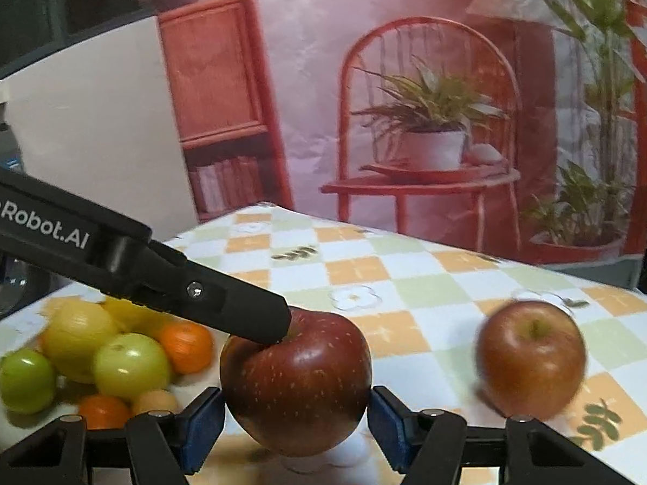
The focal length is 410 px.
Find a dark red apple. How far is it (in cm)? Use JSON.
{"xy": [297, 395], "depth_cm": 12.1}
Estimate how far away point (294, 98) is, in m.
0.727
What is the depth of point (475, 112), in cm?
72.6
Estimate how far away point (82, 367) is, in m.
0.236
